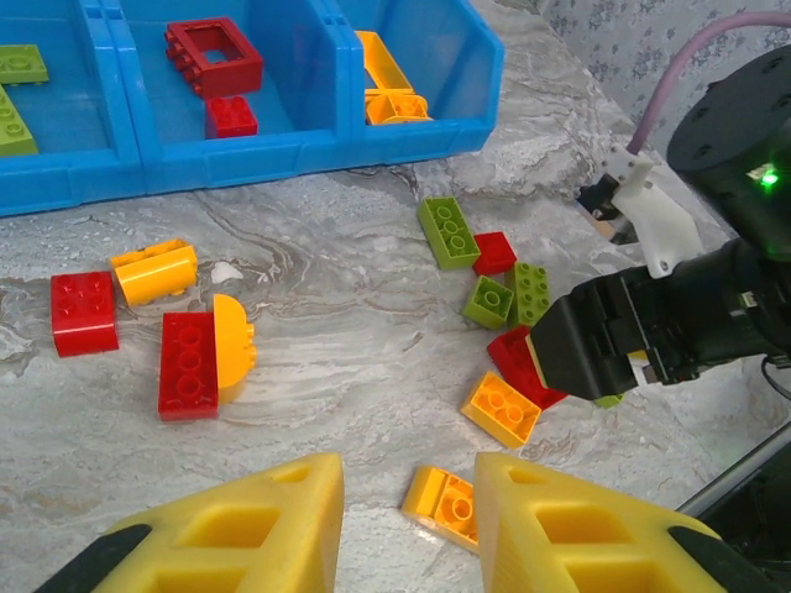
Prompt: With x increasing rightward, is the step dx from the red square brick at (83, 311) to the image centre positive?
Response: yes

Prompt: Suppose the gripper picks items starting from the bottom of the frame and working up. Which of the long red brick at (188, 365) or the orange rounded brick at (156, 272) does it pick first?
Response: the long red brick

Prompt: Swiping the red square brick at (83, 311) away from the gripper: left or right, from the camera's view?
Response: left

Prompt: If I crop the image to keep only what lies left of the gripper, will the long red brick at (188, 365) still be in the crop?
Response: yes

